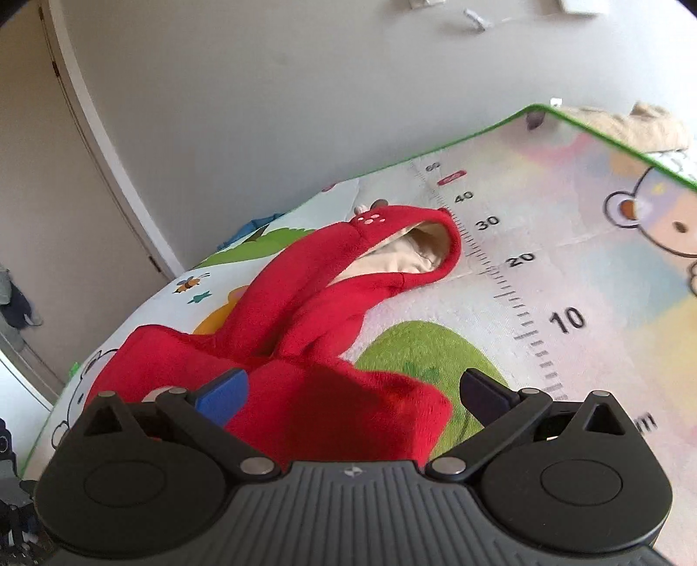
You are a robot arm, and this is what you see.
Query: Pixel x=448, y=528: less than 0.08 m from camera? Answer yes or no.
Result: yes
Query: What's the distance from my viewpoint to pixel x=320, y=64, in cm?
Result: 74.5 cm
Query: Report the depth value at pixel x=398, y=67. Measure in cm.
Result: 69.5 cm
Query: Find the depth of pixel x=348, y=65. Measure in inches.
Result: 28.7 in
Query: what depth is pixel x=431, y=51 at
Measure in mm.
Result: 635 mm
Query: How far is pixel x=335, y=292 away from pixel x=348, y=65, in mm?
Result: 773 mm
